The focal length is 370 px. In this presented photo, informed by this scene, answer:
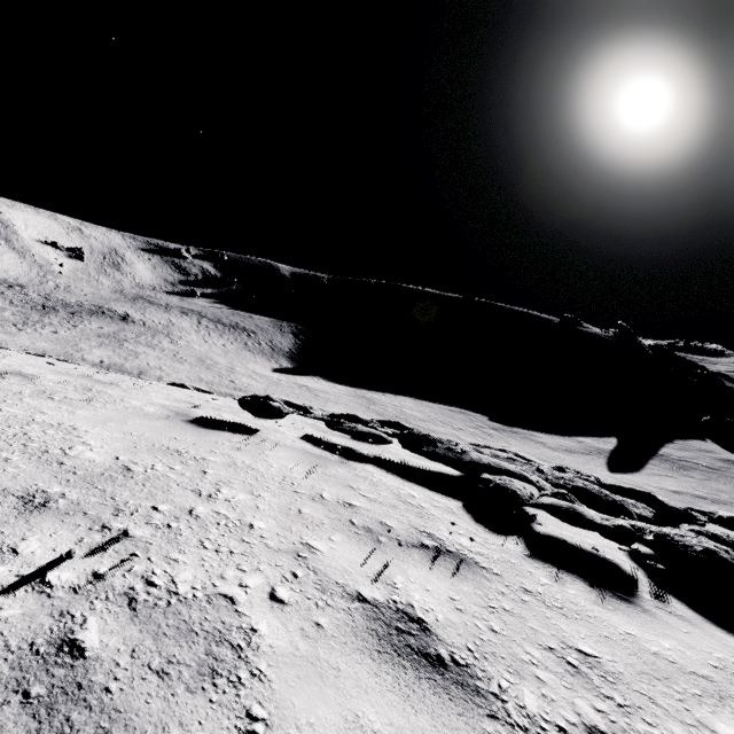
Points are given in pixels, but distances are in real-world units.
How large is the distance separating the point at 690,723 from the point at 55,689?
8.00ft

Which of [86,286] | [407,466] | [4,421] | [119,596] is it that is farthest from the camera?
[86,286]

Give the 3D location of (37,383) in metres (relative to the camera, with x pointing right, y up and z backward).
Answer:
(-4.06, -0.20, -4.52)

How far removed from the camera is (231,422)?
202 inches

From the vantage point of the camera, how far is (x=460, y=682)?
4.71 feet

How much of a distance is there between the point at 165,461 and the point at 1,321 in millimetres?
55981

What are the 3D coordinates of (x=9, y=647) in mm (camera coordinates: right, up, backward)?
(-1063, -834, -1092)

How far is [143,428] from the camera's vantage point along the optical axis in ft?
12.1

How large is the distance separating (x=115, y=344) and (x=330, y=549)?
52432mm

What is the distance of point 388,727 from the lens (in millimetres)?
1173

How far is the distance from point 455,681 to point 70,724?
1.25 m

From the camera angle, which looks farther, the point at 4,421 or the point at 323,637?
the point at 4,421

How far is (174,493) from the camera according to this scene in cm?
233

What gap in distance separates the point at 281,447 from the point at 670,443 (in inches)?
2635

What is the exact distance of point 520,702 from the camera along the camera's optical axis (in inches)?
56.3

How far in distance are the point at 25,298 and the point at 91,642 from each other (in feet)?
249

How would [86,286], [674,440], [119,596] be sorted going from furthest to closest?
[86,286] → [674,440] → [119,596]

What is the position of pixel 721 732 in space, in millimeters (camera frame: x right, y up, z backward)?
(1548, -1593, -1601)

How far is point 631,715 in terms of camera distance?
1540 millimetres

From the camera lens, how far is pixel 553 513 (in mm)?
3617

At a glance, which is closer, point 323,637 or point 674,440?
point 323,637

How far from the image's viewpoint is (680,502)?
30.8 meters

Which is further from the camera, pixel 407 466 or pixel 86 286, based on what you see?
pixel 86 286
